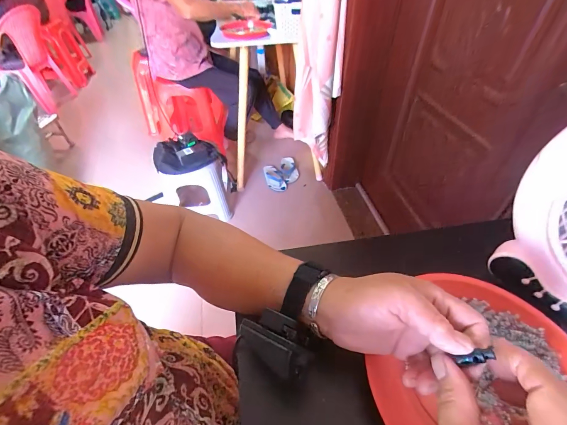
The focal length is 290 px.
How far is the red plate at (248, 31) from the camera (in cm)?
130.1
